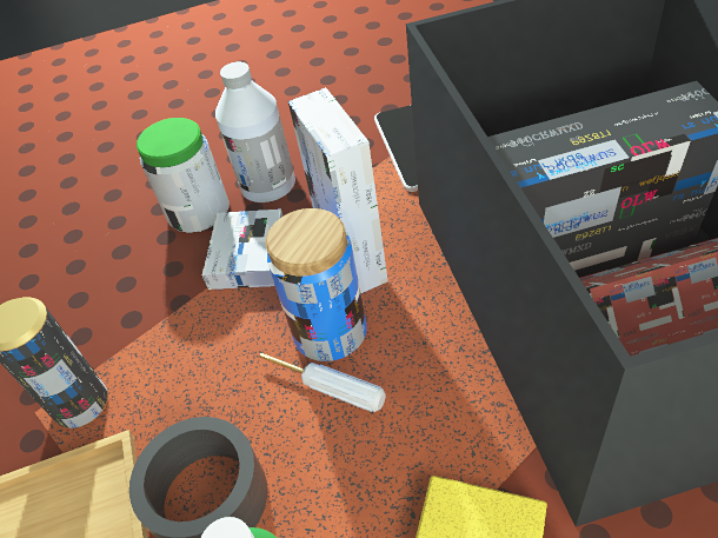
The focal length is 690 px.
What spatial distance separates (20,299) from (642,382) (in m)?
0.471

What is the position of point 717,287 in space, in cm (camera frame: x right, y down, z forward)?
(28.1, 1.5, 53.6)

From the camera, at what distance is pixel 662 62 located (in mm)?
683

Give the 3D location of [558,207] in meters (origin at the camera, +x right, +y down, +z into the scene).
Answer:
(0.163, -0.050, 0.559)

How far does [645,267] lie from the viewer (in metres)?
0.549

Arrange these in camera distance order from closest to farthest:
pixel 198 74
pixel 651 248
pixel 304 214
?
pixel 304 214
pixel 651 248
pixel 198 74

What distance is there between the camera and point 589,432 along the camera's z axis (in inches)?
17.05

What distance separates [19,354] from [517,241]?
0.392m

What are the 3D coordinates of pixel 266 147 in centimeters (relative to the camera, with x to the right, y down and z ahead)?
(-10.1, -13.3, 75.0)

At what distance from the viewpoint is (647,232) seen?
62.1 centimetres

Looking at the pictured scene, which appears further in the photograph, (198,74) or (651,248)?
(198,74)

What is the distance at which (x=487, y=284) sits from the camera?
1.886 ft

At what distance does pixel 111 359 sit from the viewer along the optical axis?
0.678 meters

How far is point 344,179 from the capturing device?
0.582 m

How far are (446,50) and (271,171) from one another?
0.248m

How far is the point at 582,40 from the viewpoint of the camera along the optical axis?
2.162 ft

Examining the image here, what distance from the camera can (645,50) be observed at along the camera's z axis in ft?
2.255

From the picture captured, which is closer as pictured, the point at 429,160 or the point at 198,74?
the point at 429,160

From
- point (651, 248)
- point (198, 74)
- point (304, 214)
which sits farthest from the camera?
point (198, 74)

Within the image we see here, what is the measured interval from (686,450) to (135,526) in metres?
0.419

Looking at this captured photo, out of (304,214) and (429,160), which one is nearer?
(304,214)

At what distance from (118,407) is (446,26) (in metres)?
0.460

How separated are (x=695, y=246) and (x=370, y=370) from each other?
302mm
